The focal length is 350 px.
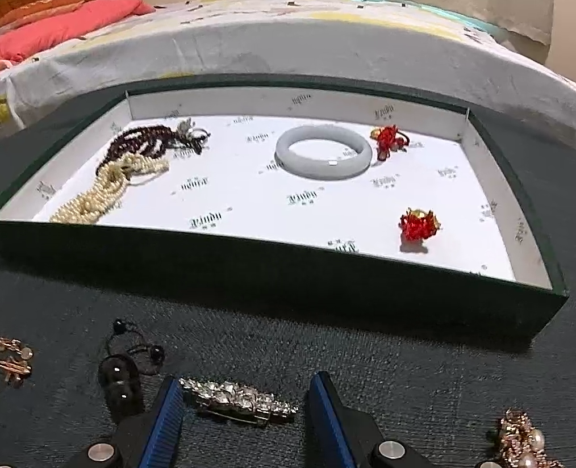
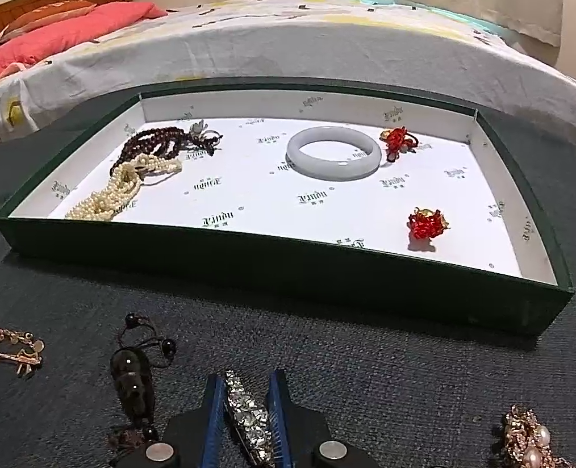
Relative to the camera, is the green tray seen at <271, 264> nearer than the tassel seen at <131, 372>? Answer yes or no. No.
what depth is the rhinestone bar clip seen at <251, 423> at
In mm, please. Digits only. 108
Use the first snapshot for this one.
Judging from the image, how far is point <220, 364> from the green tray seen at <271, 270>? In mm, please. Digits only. 43
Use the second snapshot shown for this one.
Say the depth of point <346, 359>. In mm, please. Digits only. 134
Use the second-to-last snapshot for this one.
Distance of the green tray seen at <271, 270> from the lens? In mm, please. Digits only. 140
